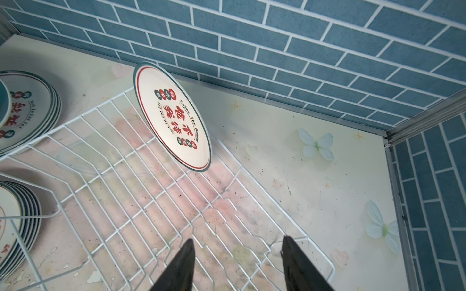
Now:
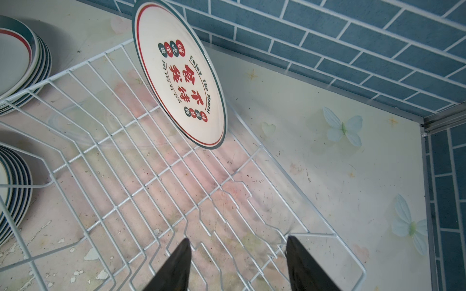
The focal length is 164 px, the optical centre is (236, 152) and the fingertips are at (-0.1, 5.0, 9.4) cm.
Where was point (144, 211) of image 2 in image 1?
[143, 232]
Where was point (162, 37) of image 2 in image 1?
[157, 86]
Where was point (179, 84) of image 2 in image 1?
[172, 119]
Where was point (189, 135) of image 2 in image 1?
[182, 161]
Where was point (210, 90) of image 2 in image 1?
[197, 125]
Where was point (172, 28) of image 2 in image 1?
[165, 82]
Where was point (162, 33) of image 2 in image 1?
[157, 84]
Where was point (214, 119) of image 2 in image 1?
[201, 146]
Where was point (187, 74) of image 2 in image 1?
[178, 112]
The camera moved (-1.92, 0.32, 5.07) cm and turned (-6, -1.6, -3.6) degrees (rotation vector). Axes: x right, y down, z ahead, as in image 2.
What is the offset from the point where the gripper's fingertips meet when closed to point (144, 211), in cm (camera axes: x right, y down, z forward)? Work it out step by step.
In image 1: (143, 232)
Lens distortion: small
Without the rotation = (143, 232) rotated by (6, 1.6, 3.6) degrees = (149, 205)
Shift in y = 205 - 211 = -6 px, too small to triangulate
Estimated depth ≈ 29.6 cm
Right of the camera ≈ -16.7 cm
Down from the camera ≈ 10.0 cm
Offset = (right, down, depth) - fingertips = (-16.7, 10.0, 29.6) - (-0.1, 5.0, 9.4) = (-16.6, 5.0, 20.2) cm
Would the fingertips close on that exact spot? no
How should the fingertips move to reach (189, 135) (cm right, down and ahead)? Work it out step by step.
In image 1: (182, 161)
Lens distortion: small
Without the rotation = (182, 161) rotated by (6, 1.6, 3.6) degrees = (187, 141)
Shift in y = 141 - 135 = 6 px, too small to triangulate
Estimated depth ≈ 32.0 cm
Right of the camera ≈ -9.2 cm
Down from the camera ≈ -3.0 cm
Offset = (right, down, depth) - fingertips = (-9.2, -3.0, 32.0) - (-0.1, 5.0, 9.4) = (-9.1, -8.0, 22.6) cm
Would the fingertips close on that exact spot? no
